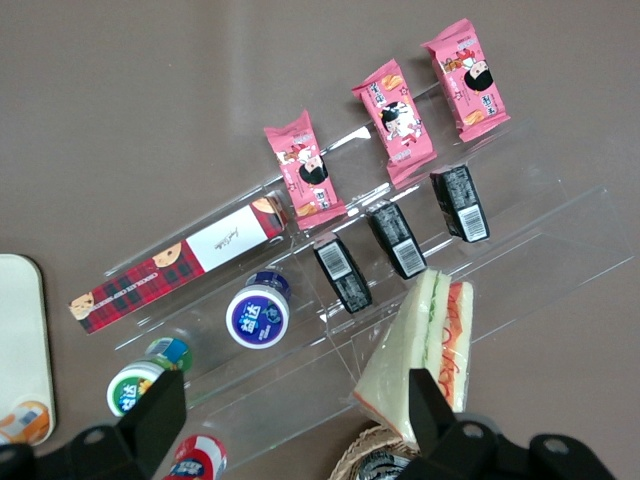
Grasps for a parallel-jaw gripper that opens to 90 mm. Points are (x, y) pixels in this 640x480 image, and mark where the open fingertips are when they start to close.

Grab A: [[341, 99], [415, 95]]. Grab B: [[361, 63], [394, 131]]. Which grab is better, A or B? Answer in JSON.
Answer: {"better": "A", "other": "finger_hits_object"}

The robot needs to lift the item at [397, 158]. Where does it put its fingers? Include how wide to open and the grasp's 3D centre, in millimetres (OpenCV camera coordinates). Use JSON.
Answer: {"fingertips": [[367, 151], [418, 99]], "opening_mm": 84, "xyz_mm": [80, -134, 448]}

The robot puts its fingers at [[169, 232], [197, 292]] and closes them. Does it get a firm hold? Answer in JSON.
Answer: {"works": true}

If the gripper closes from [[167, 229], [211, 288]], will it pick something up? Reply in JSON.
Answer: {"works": true}

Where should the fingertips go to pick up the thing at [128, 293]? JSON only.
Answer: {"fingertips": [[170, 237], [199, 286]]}

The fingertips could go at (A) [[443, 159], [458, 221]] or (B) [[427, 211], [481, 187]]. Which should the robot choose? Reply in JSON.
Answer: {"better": "B", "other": "finger_hits_object"}

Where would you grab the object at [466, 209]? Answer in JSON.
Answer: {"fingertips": [[424, 221], [486, 186]]}

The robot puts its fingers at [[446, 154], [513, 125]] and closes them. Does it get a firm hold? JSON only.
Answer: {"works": false, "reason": "off_balance"}

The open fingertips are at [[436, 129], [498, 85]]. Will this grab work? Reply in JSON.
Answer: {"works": true}

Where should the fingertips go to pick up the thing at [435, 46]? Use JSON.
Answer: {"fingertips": [[422, 95], [489, 63]]}

